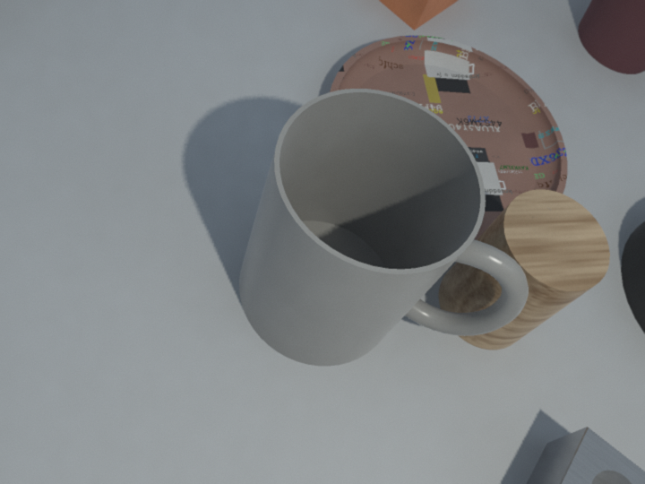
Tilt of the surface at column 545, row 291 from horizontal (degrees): 90°
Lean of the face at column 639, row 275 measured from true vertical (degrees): 0°
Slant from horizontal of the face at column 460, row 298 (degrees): 90°
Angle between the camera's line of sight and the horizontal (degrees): 58°
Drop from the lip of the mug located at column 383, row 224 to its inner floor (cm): 9.6 cm
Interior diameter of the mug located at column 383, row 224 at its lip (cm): 7.4 cm
